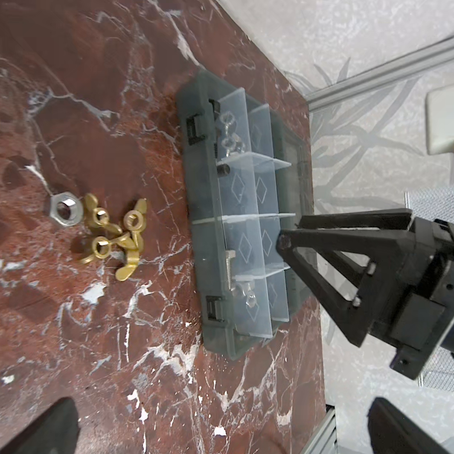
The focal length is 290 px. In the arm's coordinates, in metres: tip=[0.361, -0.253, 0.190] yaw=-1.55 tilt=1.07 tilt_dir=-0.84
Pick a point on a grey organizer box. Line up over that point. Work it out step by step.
Grey organizer box: pixel (248, 199)
Going straight down, the gripper lands at: (12, 355)
Gap right in the picture ≈ 0.218 m
Gap up in the picture ≈ 0.147 m
Picture right, in the arm's axes = (cos(yaw), sin(yaw)) = (cos(-1.55), sin(-1.55)) = (0.021, -1.000)
Picture up, in the arm's axes = (-sin(yaw), cos(yaw)) = (1.000, 0.021)
Move = gap right × picture right + gap up × picture up = 0.218 × (0.021, -1.000) + 0.147 × (1.000, 0.021) = (0.152, -0.215) m
Goal = tip + move = (0.361, -0.253) + (0.152, -0.215) = (0.513, -0.468) m
Distance to move = √(0.152² + (-0.215)²) = 0.263 m
Lined up already (within 0.02 m)? 0.263 ≥ 0.02, so no
